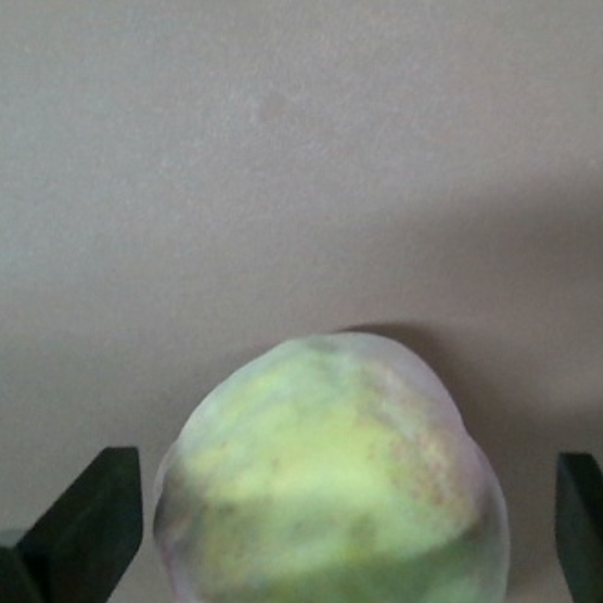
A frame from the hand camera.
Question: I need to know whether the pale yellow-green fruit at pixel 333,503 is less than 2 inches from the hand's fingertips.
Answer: Yes

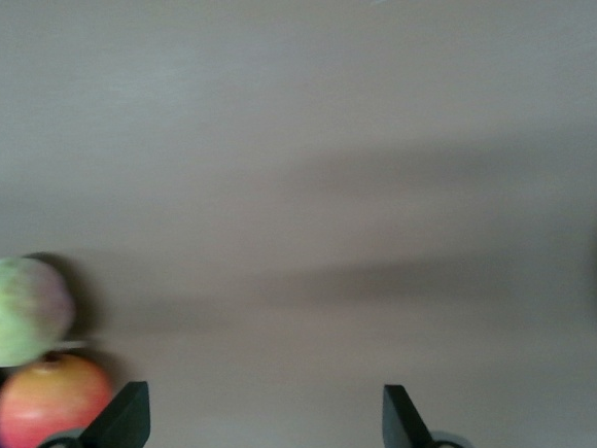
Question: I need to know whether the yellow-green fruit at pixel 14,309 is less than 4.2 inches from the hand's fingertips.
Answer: No

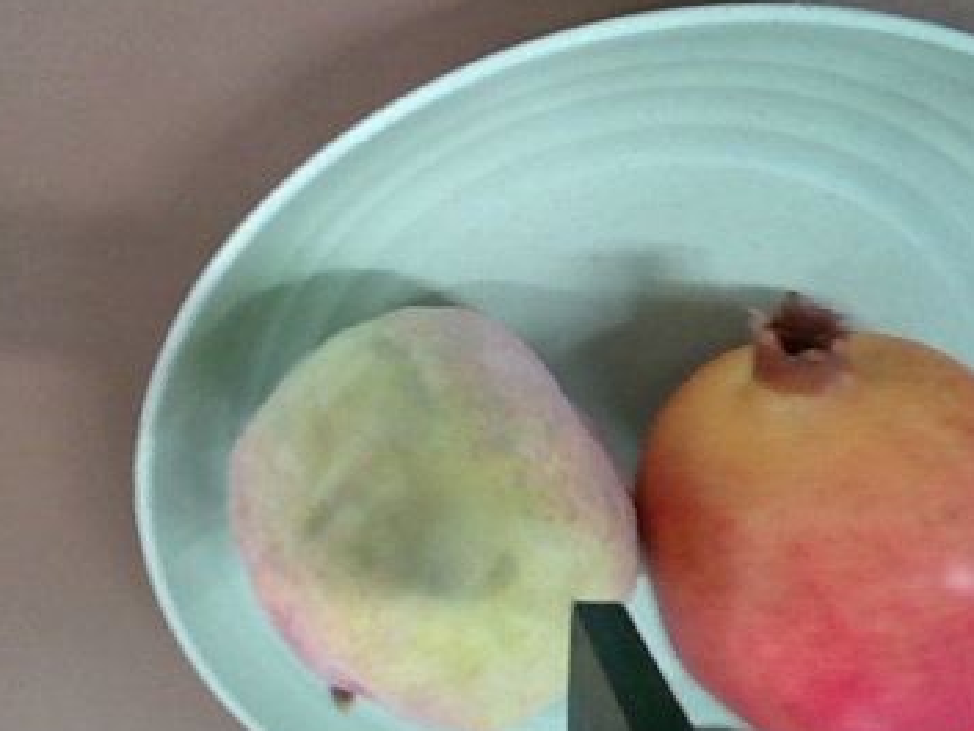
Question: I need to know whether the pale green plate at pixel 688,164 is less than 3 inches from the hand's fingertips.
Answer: No

